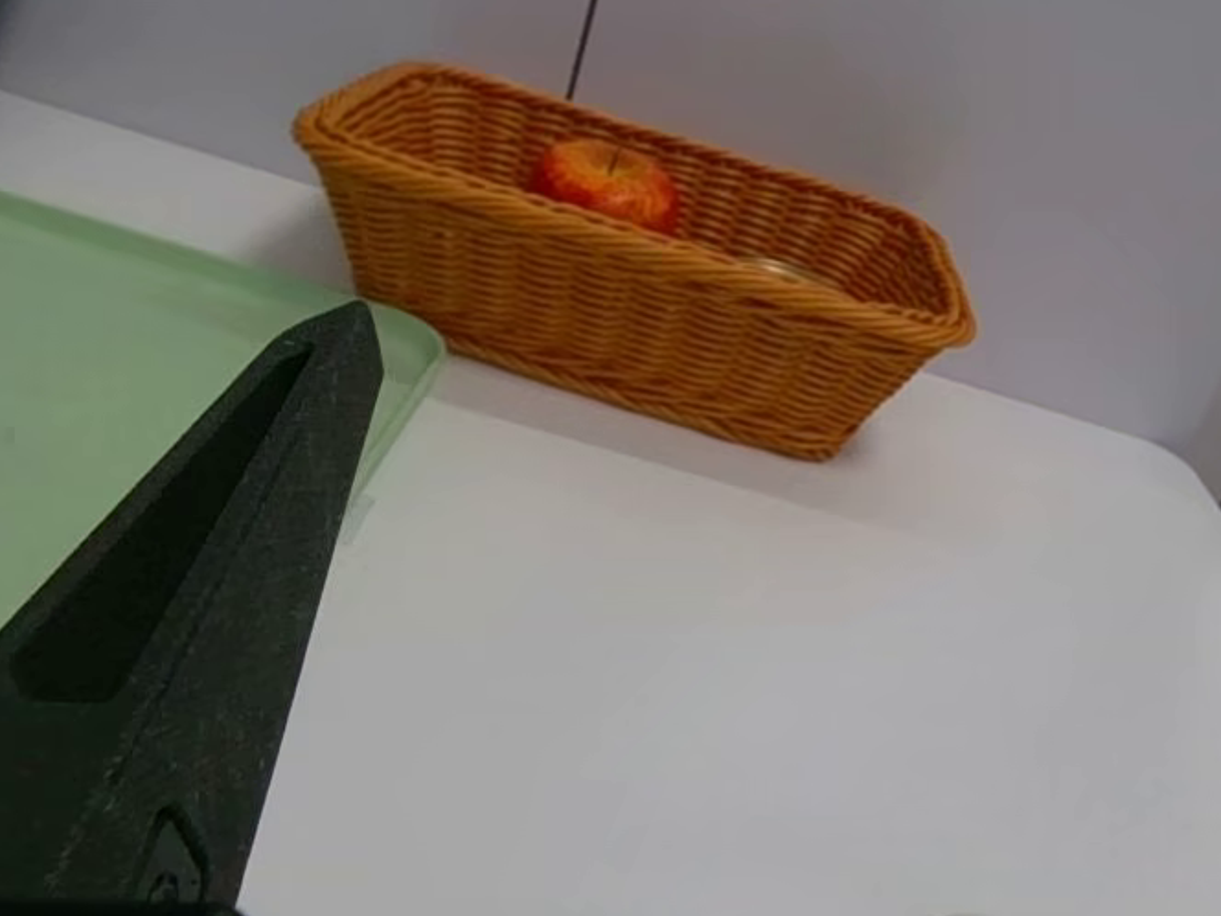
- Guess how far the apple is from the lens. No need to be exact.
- 566 mm.
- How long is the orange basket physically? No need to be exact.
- 257 mm.
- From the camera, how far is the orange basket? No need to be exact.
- 499 mm.
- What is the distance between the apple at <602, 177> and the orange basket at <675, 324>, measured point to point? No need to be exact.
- 107 mm.
